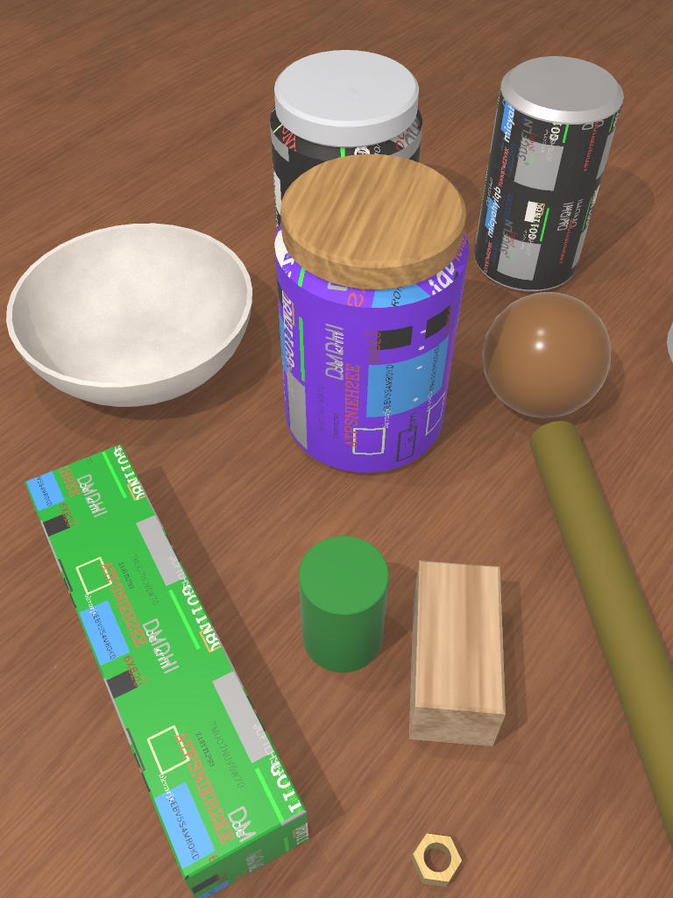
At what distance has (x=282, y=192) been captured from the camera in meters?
0.482

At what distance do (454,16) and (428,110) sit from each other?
0.162 metres

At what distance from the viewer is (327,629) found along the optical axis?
0.354m

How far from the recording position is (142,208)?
1.957ft

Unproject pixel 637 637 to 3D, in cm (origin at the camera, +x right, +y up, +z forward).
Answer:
(12.8, -8.0, 36.7)

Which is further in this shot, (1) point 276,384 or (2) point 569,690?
(1) point 276,384

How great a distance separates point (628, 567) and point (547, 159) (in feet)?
0.736

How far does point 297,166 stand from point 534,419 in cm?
18.8

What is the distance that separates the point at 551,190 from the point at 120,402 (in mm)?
263

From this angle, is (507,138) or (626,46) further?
(626,46)

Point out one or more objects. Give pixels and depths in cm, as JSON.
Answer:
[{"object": "box", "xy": [168, 676], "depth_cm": 34.2}, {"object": "block", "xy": [456, 654], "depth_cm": 34.9}]

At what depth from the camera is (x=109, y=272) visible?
20.43 inches

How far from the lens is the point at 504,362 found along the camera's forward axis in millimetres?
441

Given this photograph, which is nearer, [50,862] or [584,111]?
[50,862]

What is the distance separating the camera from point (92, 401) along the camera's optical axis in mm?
447

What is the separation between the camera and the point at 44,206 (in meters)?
0.597

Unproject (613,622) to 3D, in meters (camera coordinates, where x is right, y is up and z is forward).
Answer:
(0.120, -0.075, 0.375)

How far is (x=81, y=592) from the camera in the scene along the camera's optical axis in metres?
0.365
